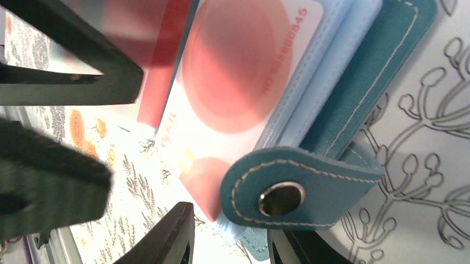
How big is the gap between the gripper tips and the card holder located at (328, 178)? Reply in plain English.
approx 0.046 meters
